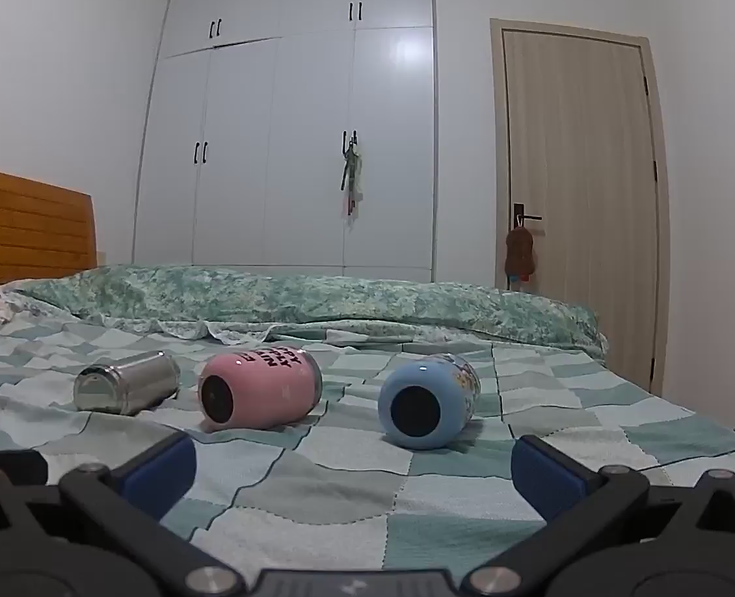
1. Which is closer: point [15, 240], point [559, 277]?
Point [15, 240]
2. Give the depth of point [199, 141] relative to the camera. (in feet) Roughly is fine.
8ft
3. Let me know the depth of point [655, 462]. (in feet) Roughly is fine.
1ft
